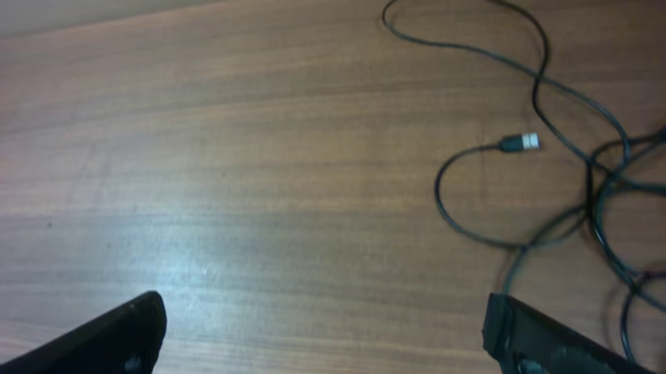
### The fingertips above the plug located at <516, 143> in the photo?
no

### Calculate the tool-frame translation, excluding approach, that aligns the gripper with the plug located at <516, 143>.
right by 17.6 centimetres, down by 2.5 centimetres

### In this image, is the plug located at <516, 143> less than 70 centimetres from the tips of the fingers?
yes

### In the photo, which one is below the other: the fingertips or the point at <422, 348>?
the point at <422, 348>

